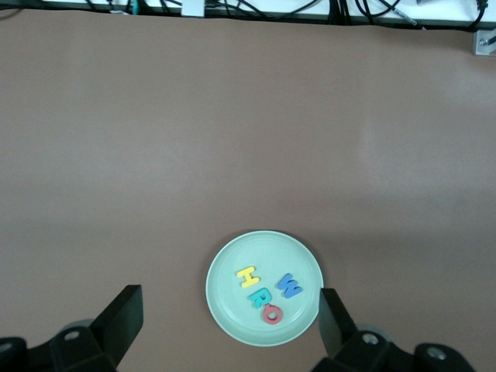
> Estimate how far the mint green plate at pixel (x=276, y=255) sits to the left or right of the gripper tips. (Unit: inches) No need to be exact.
2 inches right or so.
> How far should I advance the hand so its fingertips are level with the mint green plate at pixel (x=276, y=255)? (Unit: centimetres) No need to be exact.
It's 35 centimetres.
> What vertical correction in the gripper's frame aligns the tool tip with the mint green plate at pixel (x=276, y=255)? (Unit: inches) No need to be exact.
It's 3 inches down in the gripper's frame.
